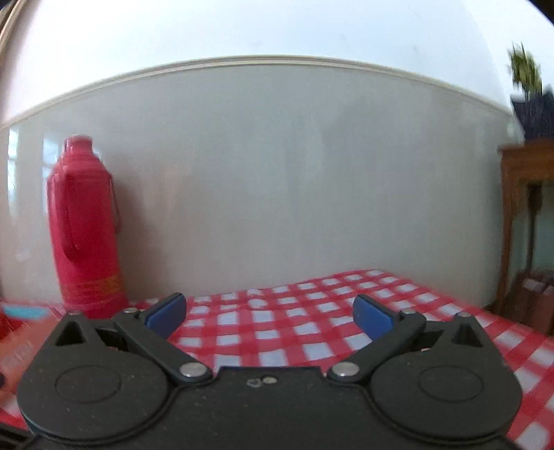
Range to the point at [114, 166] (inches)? around 20.6 inches
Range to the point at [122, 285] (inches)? around 18.9 inches
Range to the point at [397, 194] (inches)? around 24.7 inches
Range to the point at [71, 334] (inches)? around 2.7 inches
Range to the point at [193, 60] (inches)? around 20.6 inches
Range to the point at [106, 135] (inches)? around 20.1 inches
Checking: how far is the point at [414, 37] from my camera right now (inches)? around 24.3 inches
